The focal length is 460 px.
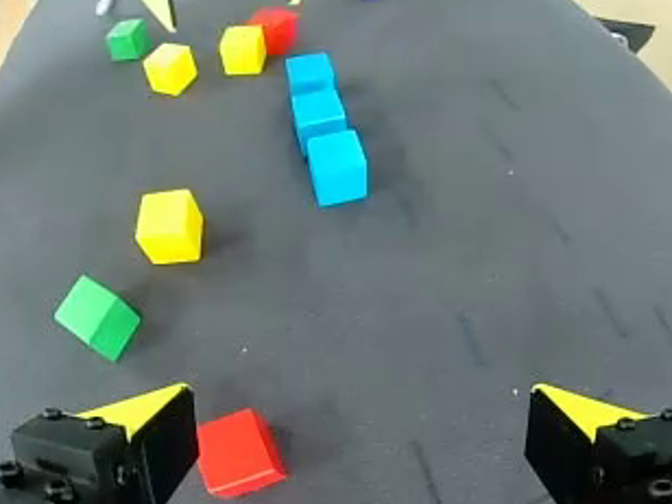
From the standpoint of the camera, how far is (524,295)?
0.777 ft

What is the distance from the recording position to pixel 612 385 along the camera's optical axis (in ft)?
0.668

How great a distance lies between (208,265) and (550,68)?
0.318m

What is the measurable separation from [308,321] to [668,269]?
0.732 ft

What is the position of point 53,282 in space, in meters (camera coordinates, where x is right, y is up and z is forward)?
(-0.184, -0.022, 0.260)

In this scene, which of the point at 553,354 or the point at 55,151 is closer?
the point at 553,354

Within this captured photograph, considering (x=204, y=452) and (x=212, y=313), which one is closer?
(x=204, y=452)

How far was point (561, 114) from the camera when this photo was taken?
12.31 inches

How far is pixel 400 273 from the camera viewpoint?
249 millimetres

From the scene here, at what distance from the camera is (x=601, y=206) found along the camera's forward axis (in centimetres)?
26.5

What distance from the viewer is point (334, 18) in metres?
0.398

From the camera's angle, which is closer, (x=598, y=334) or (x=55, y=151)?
(x=598, y=334)

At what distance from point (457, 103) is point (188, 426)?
11.56 inches

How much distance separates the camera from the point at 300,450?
0.662ft

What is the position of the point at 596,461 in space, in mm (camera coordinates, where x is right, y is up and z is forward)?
(46, -39, 67)

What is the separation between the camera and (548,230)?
0.258 meters

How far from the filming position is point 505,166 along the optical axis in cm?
28.7

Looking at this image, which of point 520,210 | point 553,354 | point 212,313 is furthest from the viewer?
point 520,210

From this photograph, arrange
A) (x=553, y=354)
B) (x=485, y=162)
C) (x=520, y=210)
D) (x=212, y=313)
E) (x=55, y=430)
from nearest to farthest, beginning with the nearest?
(x=55, y=430) < (x=553, y=354) < (x=212, y=313) < (x=520, y=210) < (x=485, y=162)

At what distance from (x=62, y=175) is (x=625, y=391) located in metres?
0.403

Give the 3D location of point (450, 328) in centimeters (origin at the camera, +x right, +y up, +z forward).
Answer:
(5.8, -4.0, 23.0)

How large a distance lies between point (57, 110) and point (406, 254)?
34.3cm

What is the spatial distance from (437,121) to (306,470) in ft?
0.796
